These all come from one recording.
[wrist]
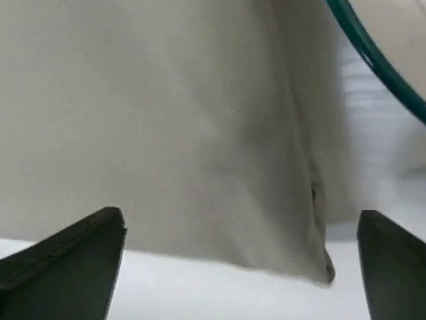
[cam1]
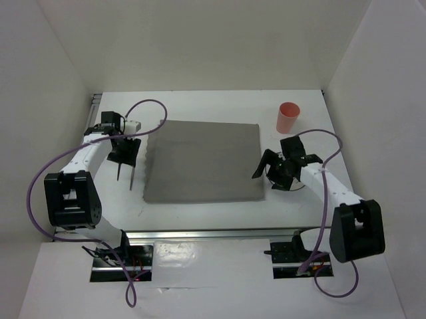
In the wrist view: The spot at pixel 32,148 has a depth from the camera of twenty-three centimetres.
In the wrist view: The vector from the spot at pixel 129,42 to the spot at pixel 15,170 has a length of twelve centimetres.
